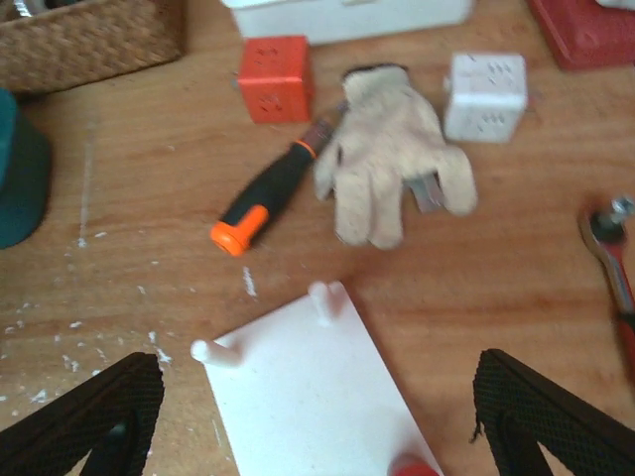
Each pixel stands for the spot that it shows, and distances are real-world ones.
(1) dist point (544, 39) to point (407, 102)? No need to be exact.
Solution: Around 8 inches.
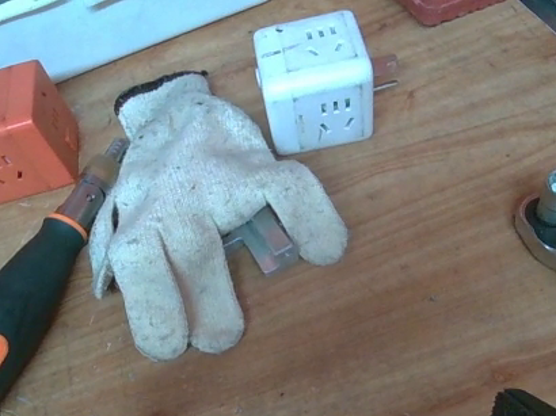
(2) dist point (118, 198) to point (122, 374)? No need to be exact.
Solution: Around 4 inches.
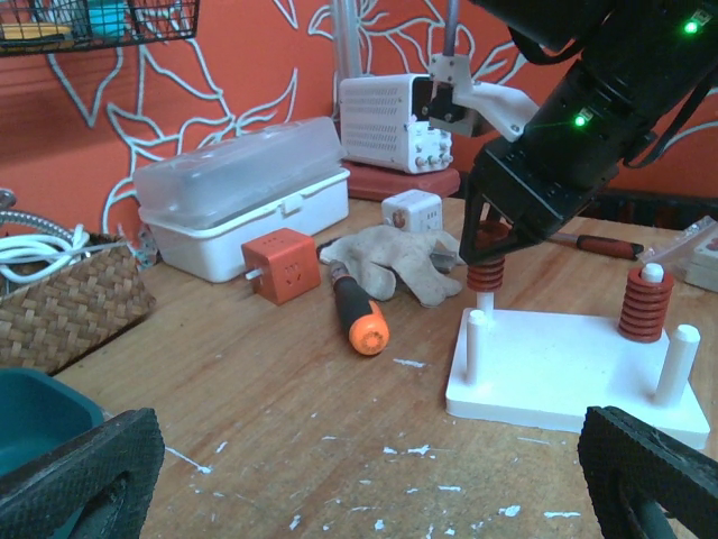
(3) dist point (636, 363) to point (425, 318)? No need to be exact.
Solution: Around 7 inches.
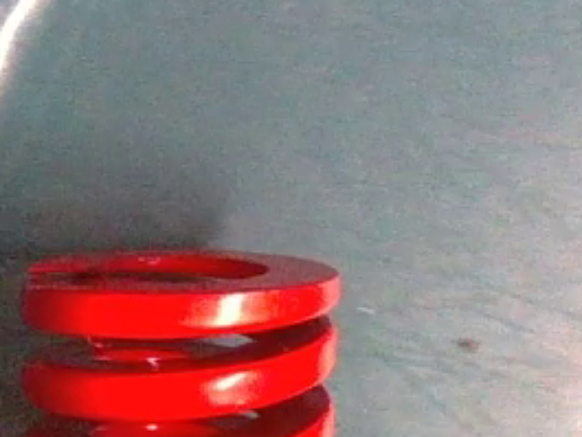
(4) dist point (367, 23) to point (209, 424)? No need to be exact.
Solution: Around 2 inches.
